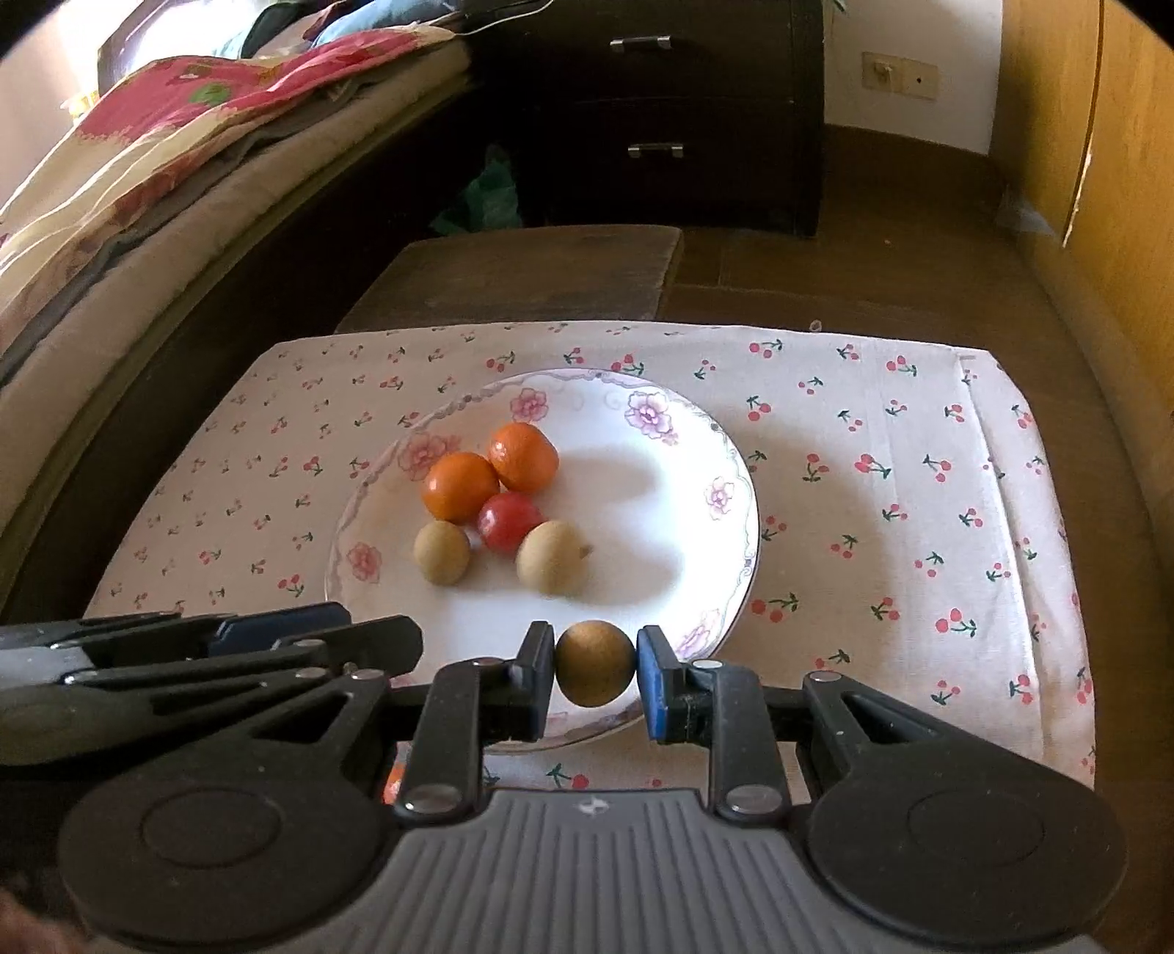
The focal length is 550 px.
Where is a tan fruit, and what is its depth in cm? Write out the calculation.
Pixel: (593, 654)
Opposite edges: (595, 620), (595, 706)
Size in pixels = 706 − 620 = 86 px
Real size ≈ 2.2 cm
Distance from the camera = focal length × real size / size in pixels = 550 × 2.2 / 86 = 14.1 cm
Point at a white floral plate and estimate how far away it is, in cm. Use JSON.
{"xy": [654, 481], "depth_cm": 25.2}
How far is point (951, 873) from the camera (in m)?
0.04
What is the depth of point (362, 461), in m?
0.31
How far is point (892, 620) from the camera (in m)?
0.20
